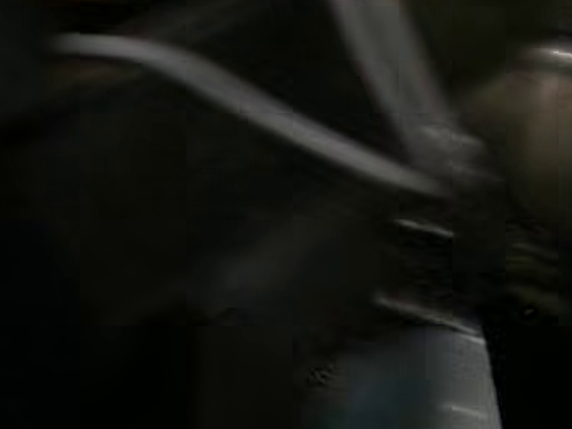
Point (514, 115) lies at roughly 54.6 centimeters from the camera.
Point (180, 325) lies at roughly 9.7 centimeters from the camera.
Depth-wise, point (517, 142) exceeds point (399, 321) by 9.2 centimeters.
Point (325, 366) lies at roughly 43.2 centimeters from the camera.
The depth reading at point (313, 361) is 43.7 centimeters.
